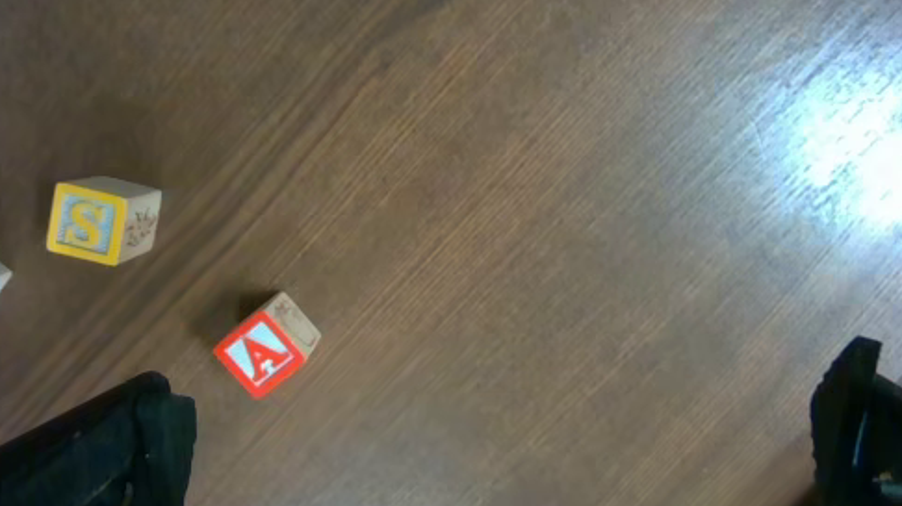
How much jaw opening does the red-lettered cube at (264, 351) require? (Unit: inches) approx. 1.5 in
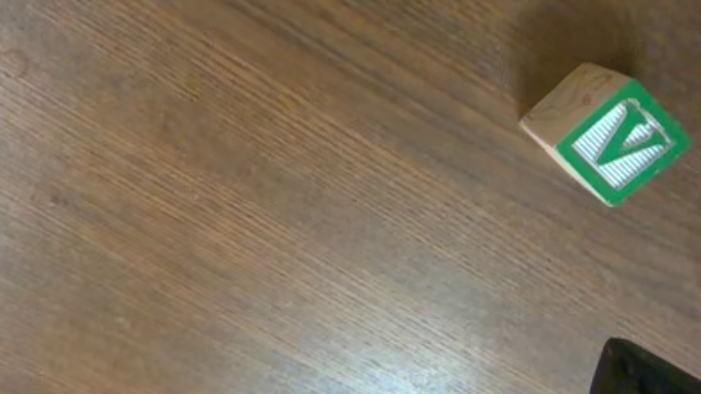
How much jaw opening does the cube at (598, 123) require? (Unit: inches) approx. 1.6 in
